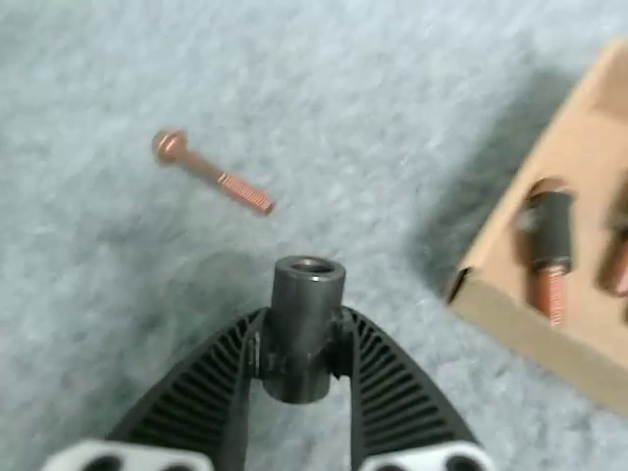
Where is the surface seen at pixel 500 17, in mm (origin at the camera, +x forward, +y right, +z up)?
(293, 114, 144)

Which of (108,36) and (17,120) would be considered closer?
(17,120)

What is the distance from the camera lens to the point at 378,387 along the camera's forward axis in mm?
94

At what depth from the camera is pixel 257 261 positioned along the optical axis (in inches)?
8.29

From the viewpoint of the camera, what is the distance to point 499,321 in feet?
0.575

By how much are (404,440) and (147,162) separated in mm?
213

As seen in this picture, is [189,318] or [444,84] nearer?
[189,318]

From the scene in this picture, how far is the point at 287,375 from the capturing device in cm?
11.4

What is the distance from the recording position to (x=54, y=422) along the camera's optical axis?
0.585ft

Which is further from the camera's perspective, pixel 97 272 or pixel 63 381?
pixel 97 272

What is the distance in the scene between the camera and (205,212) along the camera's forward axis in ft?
0.743

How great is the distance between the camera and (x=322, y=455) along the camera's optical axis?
16.8 centimetres

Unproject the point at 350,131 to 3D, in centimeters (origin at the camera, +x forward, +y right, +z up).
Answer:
(24.9, 1.3, 5.9)

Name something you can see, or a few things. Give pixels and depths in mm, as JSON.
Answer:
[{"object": "black sleeve", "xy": [306, 318], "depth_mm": 111}, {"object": "bolt", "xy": [211, 174], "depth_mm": 231}]

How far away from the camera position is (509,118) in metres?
0.250

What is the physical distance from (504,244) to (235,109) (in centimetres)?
16.7

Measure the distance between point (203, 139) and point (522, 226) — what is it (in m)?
0.175

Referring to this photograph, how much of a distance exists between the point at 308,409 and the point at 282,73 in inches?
7.80
